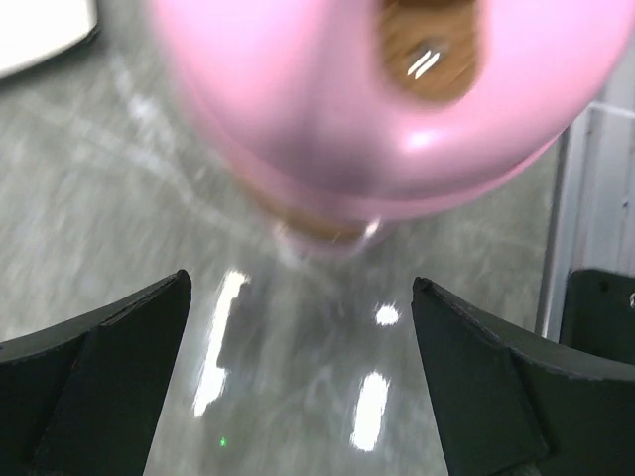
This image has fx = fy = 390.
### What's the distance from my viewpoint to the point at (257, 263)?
Somewhere near 22.9 cm.

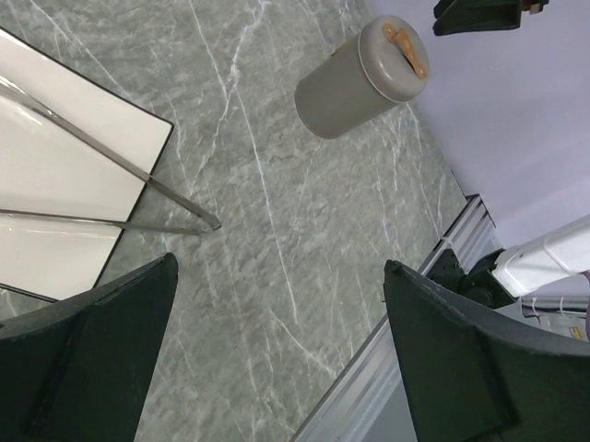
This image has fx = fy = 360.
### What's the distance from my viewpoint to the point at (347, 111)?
Somewhere near 49.8 cm.

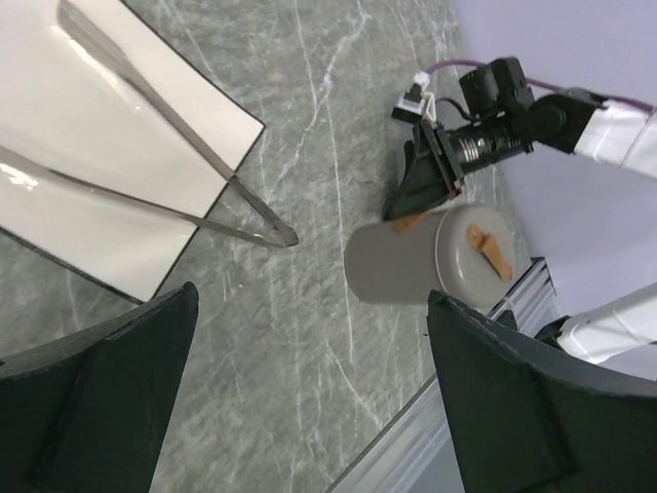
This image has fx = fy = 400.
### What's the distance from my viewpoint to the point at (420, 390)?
Somewhere near 56.5 cm.

